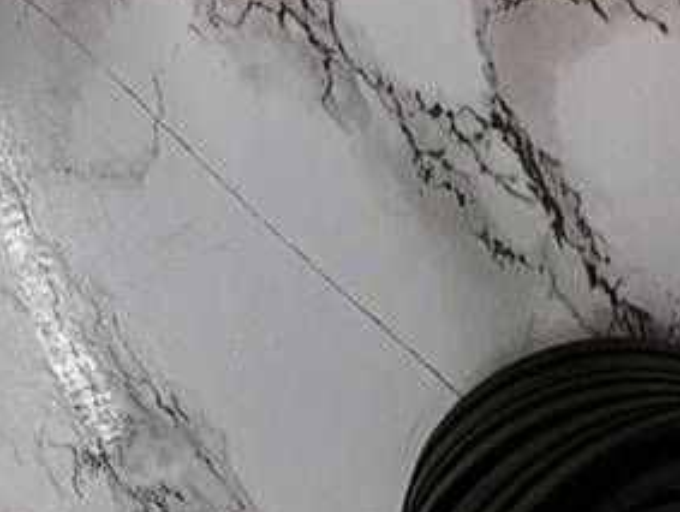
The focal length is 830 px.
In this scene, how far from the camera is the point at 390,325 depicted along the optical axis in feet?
0.59

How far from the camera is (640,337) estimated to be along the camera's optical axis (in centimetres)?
17.7

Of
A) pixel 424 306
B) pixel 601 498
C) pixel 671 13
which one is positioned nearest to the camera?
pixel 601 498

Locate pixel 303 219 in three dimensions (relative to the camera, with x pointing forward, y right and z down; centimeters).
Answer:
(17.4, -0.8, -0.8)

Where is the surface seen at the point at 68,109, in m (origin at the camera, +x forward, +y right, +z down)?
(0.170, -0.058, -0.031)

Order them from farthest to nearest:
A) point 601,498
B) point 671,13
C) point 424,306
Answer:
point 424,306
point 671,13
point 601,498

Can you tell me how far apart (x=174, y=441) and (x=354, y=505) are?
46mm

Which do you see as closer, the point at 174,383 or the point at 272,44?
the point at 272,44

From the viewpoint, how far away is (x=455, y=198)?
6.72 inches

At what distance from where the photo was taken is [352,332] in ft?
0.59

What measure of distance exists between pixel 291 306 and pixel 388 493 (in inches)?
2.02

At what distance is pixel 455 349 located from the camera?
180 millimetres

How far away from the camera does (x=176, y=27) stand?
16.4 centimetres

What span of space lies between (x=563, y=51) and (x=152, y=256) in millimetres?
97

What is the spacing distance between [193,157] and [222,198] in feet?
0.04

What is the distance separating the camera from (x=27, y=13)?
16.5 centimetres

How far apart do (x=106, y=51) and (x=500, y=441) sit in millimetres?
111

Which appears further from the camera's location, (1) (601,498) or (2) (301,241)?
(2) (301,241)

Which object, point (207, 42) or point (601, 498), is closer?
point (601, 498)

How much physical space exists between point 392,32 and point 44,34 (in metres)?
0.07

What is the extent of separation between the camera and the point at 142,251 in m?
0.18

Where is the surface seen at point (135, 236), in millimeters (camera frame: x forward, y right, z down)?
(177, -44, -4)

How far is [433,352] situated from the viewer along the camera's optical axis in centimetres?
18.0
